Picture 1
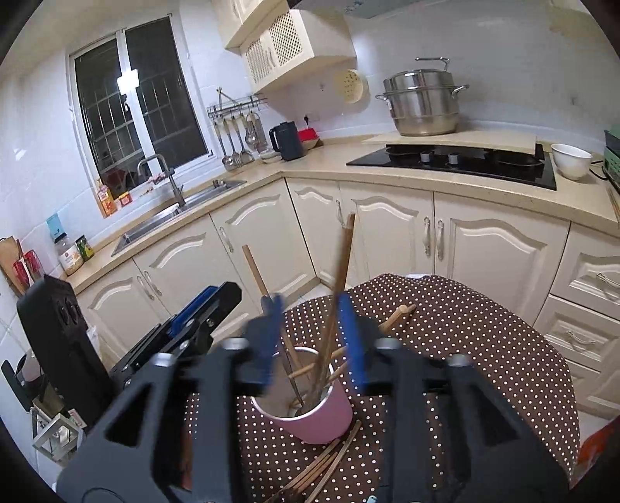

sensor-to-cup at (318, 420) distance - 6.4 in
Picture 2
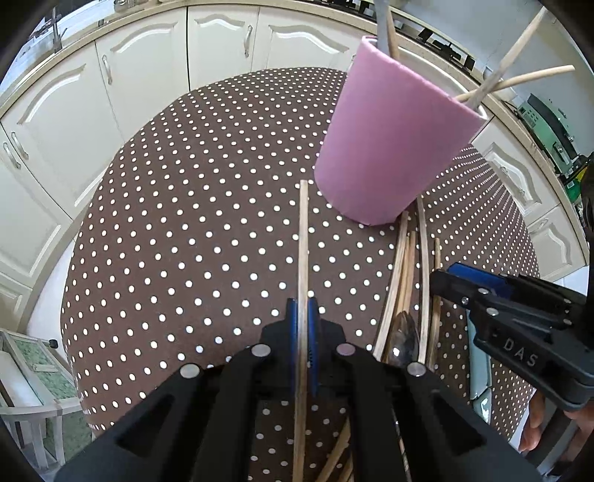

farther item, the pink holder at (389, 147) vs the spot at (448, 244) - the spot at (448, 244)
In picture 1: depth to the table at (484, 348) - 9.3 in
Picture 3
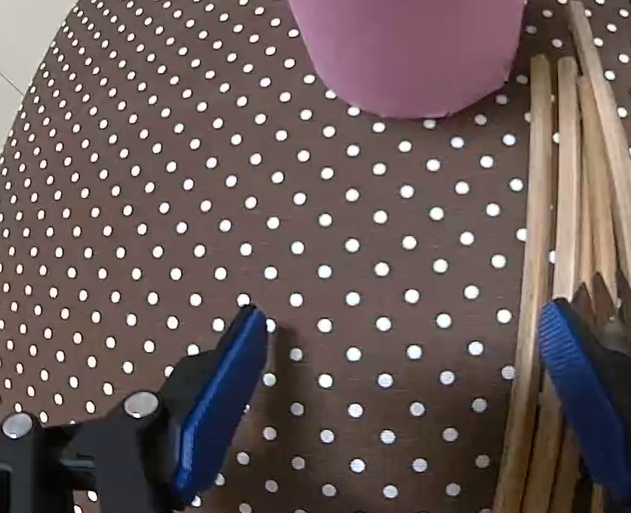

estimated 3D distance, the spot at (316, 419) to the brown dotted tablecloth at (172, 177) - 3.6 in
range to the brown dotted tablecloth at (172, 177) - 6.1 in
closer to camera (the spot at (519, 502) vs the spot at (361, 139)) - the spot at (519, 502)
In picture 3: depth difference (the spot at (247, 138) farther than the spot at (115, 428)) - 2.9 in
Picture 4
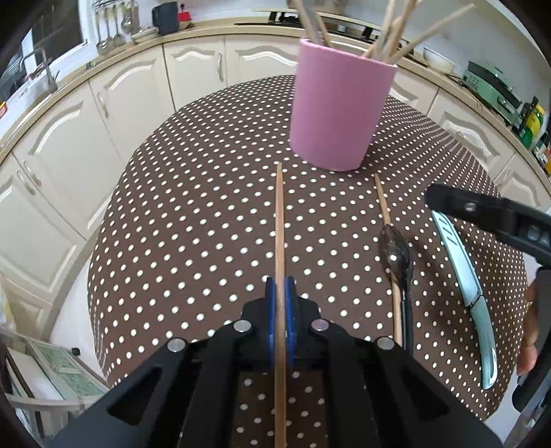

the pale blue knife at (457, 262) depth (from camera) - 5.3 in
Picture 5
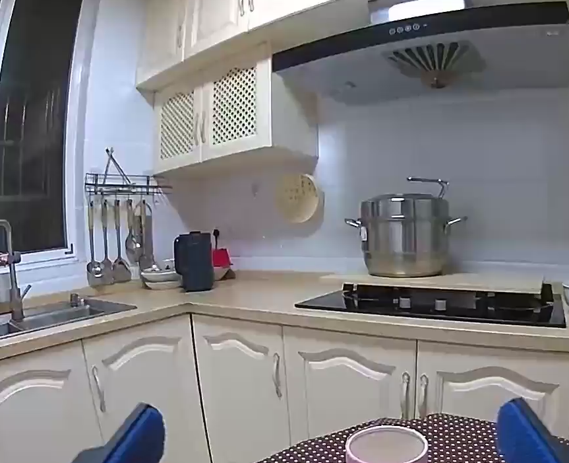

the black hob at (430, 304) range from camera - 40.3 in
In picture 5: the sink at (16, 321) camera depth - 45.8 in
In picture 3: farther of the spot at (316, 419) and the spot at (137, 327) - the spot at (137, 327)
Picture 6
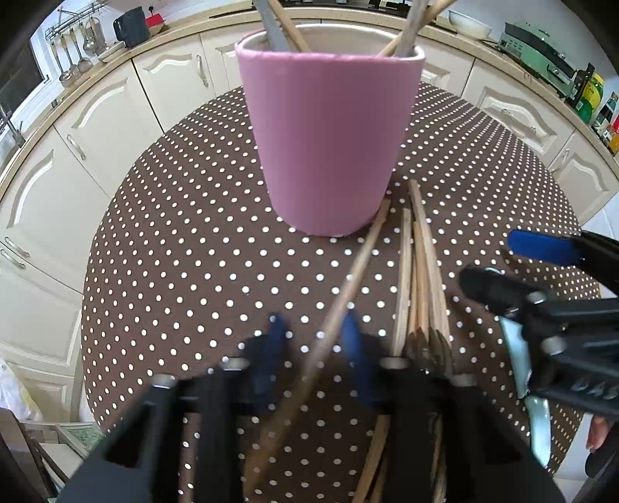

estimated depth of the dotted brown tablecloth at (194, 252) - 5.4 in
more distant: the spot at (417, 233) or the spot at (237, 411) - the spot at (417, 233)
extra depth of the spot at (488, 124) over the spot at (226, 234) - 2.9 in
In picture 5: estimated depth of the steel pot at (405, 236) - 45.3 in
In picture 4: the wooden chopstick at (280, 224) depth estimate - 6.0 in
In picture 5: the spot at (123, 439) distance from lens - 3.4 in
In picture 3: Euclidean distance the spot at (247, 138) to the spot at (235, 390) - 3.4 in
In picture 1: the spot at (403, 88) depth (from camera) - 26.5 in
